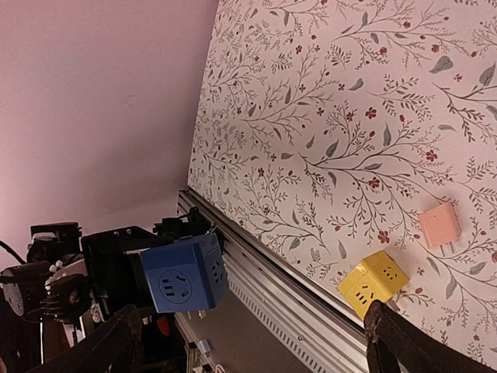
Compared with the spot now at the image centre, does the yellow cube socket slip out of the picture earlier or later when the camera turns left?
A: later
B: earlier
=> B
Turned upside down by a half turn, would the image show the yellow cube socket in its left half?
A: no
B: yes
=> B
